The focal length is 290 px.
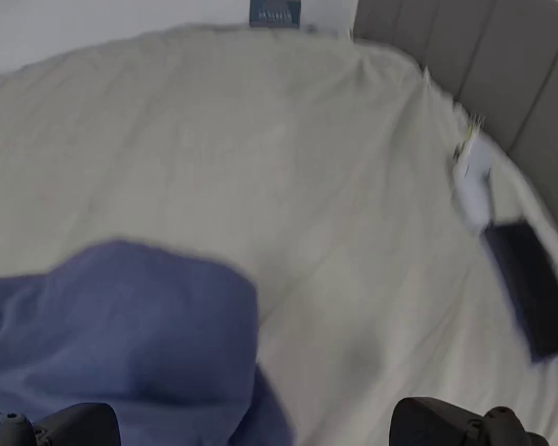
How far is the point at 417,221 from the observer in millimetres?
282

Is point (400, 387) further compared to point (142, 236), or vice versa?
point (142, 236)

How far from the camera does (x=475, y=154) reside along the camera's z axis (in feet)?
1.026

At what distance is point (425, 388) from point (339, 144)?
276 mm

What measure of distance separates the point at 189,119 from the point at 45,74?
0.592 metres

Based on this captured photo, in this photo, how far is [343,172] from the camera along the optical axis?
31.5 centimetres

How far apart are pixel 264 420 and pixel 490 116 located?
1.687ft

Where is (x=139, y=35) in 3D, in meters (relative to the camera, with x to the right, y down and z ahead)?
(-0.429, -0.625, 0.768)

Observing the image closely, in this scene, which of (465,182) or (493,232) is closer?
(493,232)

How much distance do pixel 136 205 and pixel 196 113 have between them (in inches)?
6.91

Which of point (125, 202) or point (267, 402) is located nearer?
point (267, 402)

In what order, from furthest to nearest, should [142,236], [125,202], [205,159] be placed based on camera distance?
[205,159] → [125,202] → [142,236]

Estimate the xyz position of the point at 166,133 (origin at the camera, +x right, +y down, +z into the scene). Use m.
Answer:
(-0.137, -0.114, 0.340)

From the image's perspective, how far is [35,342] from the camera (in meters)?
0.149

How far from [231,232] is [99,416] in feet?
0.596

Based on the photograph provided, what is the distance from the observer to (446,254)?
260 millimetres

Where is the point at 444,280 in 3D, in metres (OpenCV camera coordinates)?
(0.151, 0.047, 0.238)

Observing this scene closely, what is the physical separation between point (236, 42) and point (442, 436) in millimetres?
775

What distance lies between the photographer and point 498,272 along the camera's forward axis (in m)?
0.256

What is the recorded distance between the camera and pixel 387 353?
191mm

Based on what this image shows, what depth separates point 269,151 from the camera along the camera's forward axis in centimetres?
32.7

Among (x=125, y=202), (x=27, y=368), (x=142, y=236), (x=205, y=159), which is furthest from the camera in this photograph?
(x=205, y=159)

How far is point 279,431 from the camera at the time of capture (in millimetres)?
148
